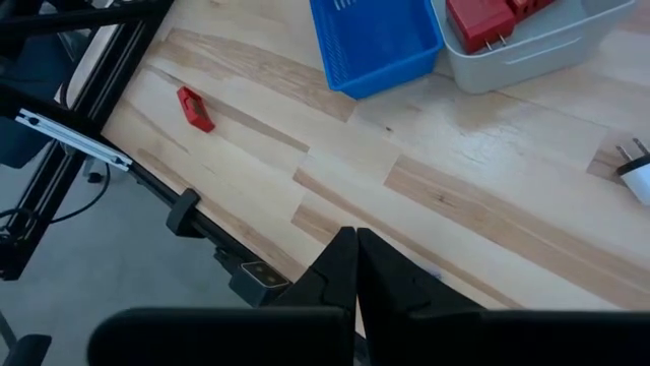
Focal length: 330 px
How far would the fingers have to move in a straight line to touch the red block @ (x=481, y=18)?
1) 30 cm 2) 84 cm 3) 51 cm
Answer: 1
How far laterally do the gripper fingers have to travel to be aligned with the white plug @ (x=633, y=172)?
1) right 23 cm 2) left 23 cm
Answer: 1
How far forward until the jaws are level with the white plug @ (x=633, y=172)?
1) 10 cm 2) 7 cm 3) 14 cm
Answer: 3
